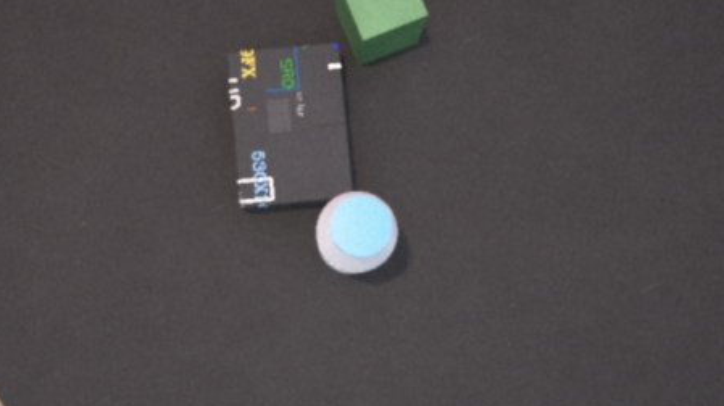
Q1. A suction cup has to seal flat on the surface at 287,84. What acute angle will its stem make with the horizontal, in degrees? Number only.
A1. 90

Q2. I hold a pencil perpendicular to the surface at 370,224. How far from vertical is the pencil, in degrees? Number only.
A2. 0

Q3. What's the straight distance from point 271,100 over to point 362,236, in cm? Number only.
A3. 14

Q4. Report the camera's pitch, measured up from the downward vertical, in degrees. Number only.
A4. 8

